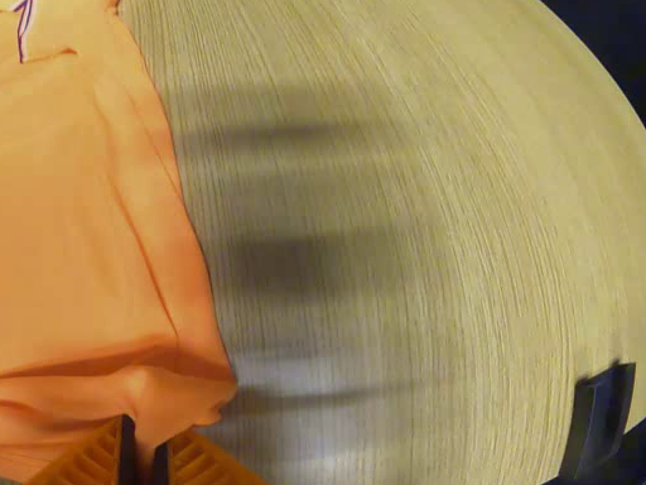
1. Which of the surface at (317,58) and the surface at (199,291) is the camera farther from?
surface at (317,58)
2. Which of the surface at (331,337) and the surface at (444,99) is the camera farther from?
surface at (444,99)
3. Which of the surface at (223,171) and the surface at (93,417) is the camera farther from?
surface at (223,171)
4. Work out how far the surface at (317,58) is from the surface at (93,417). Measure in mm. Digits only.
272
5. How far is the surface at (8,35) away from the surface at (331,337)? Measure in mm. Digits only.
359
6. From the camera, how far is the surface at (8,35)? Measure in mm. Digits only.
226
